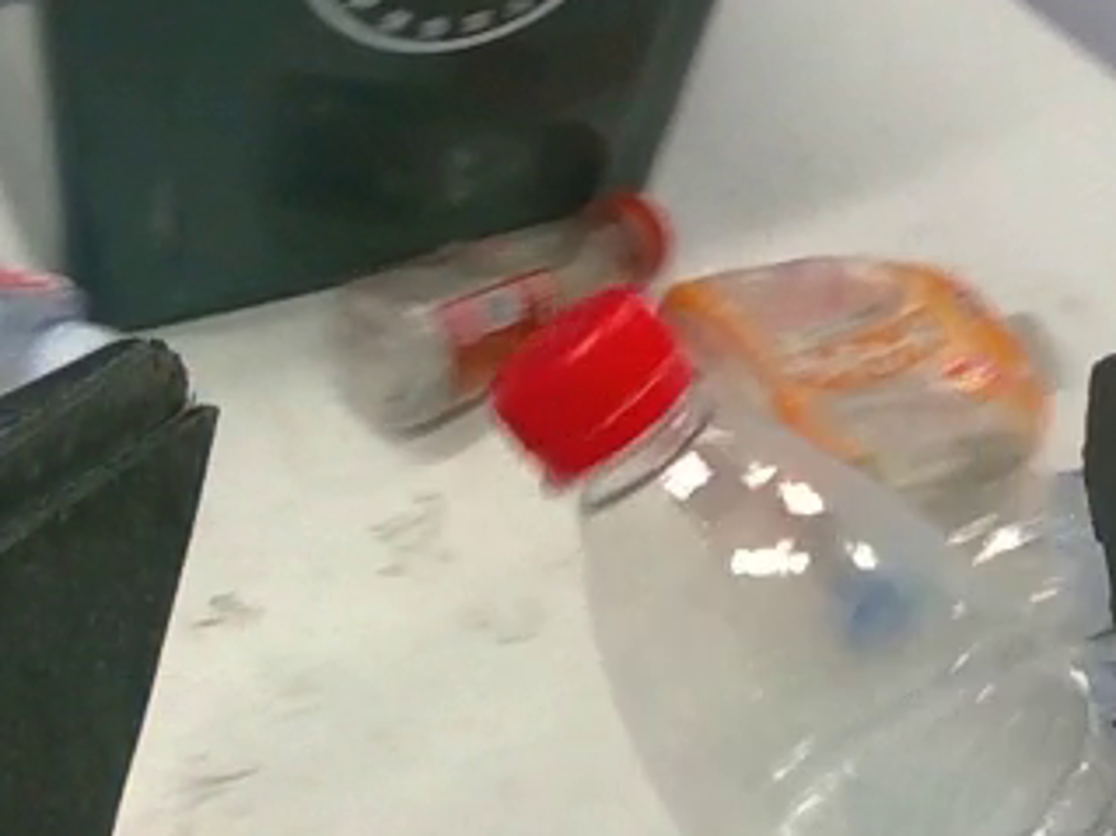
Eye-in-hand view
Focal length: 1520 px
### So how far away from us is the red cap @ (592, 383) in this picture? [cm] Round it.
Its depth is about 23 centimeters.

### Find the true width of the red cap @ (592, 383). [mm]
That'd be about 30 millimeters.

